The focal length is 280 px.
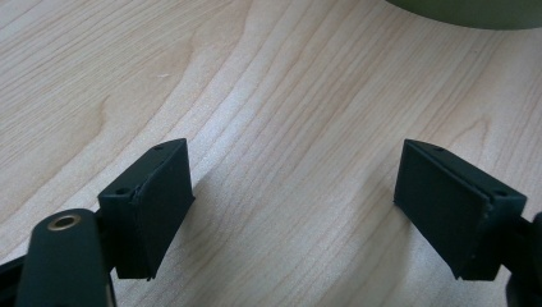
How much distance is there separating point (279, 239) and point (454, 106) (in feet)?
0.314

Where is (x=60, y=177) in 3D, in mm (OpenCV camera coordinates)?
(-82, 9, 107)

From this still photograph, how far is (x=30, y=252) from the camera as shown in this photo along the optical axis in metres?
0.052

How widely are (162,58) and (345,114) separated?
0.299 ft

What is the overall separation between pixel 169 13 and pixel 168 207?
121 millimetres

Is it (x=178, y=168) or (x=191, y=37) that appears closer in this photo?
(x=178, y=168)

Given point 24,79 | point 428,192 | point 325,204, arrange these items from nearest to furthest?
1. point 428,192
2. point 325,204
3. point 24,79

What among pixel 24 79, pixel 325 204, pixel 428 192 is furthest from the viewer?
pixel 24 79

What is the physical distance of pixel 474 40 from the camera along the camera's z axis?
0.456 ft

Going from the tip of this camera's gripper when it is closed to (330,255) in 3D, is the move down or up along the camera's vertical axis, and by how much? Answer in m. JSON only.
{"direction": "down", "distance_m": 0.027}

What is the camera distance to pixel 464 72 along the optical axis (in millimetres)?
130

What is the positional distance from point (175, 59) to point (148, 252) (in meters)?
0.099

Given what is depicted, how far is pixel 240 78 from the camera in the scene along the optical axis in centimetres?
12.9

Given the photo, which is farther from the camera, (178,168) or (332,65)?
(332,65)

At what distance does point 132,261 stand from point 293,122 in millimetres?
78

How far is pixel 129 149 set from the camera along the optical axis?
113 millimetres

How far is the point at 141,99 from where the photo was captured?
0.124 m

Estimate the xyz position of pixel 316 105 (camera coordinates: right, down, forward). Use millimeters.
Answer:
(20, -21, 122)

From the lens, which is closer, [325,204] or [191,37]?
[325,204]

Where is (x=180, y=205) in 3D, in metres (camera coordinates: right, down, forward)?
(-0.027, 0.015, 0.083)

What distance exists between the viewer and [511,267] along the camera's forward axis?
0.194 ft

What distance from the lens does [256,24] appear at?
0.475 feet

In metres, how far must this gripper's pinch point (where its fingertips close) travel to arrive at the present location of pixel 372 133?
0.036

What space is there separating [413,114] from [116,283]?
128 millimetres

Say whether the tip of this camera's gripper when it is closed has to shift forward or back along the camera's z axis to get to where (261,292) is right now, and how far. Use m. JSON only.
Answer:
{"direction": "back", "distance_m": 0.025}

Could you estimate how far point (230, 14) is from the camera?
0.149 meters

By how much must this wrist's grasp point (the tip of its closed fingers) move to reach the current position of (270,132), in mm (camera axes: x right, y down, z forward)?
(-10, -16, 2)
